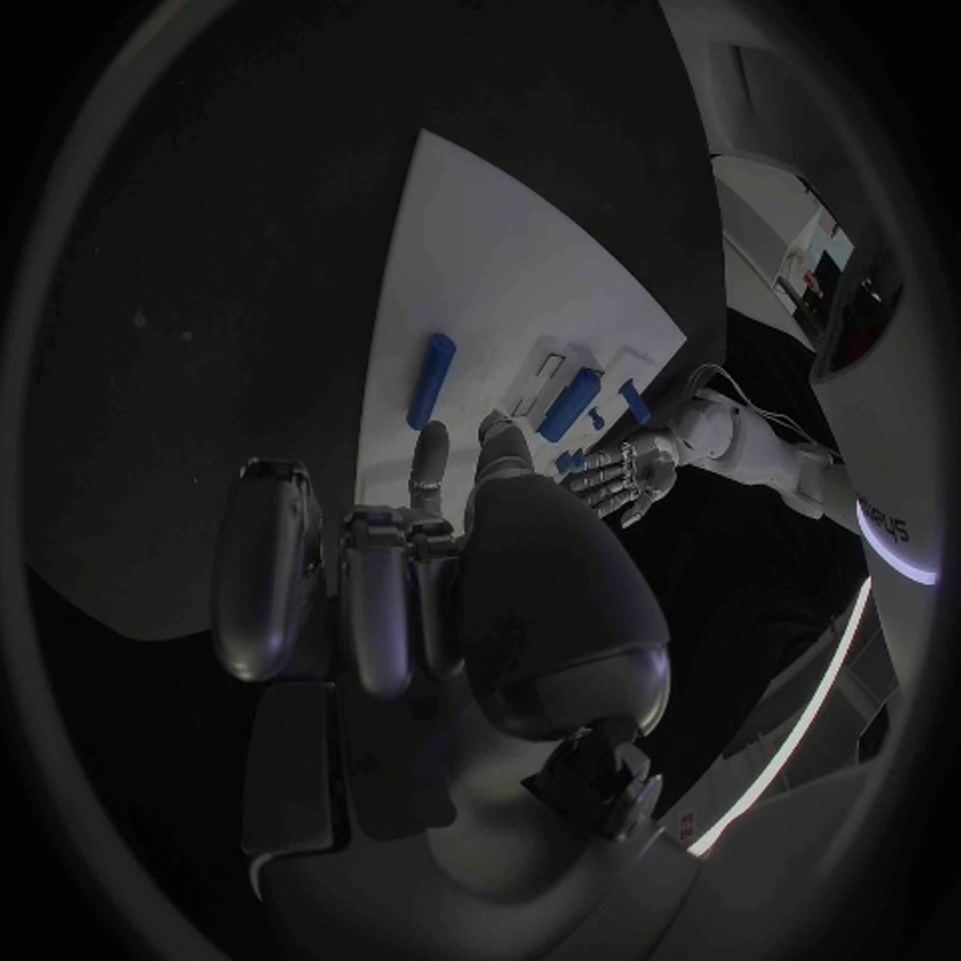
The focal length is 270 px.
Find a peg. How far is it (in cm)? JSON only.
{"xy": [431, 379], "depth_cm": 13.1}
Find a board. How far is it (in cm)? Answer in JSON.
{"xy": [481, 241], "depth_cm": 9.9}
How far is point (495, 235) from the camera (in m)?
0.10
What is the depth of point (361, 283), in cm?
9.6
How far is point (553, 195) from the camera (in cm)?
9.3
